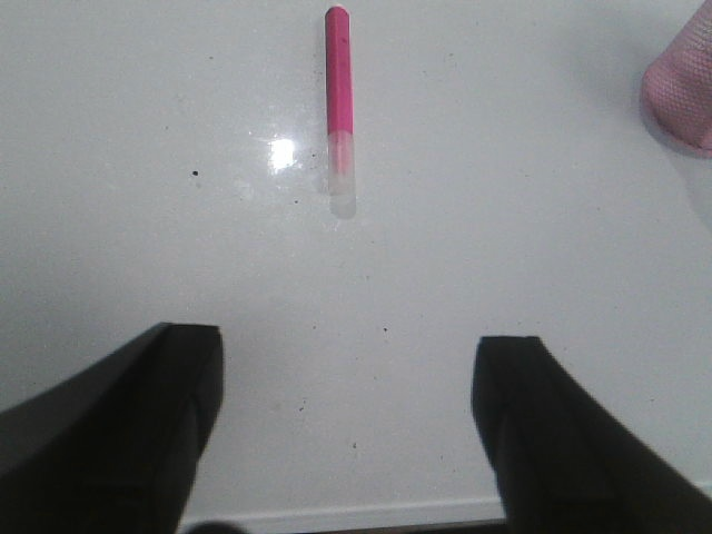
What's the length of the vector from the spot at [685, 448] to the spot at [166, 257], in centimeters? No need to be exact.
29 cm
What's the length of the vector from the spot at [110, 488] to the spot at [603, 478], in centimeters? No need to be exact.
7 cm
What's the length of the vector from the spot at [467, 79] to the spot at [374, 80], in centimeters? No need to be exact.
6 cm
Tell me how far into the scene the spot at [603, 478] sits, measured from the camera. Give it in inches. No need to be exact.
3 in
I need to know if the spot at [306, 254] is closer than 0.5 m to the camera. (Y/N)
Y
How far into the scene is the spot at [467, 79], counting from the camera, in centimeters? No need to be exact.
35 cm
